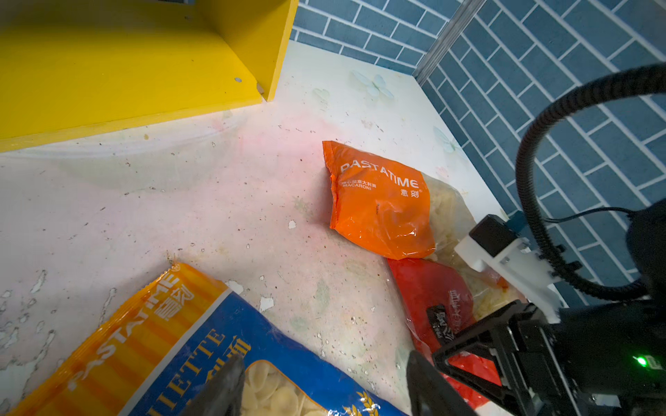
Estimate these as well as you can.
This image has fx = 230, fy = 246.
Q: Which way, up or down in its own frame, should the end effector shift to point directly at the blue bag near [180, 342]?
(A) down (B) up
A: A
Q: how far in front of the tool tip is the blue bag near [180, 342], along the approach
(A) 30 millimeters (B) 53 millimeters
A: B
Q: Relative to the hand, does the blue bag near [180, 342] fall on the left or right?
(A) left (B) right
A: A
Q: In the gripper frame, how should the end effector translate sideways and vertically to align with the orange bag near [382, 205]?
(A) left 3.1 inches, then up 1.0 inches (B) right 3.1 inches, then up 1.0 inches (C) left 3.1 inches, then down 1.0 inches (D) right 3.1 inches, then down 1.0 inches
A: D
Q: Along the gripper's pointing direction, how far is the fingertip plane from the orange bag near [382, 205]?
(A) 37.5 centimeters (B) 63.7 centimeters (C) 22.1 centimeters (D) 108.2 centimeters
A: C
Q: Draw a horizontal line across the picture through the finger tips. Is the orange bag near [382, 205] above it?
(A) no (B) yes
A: B
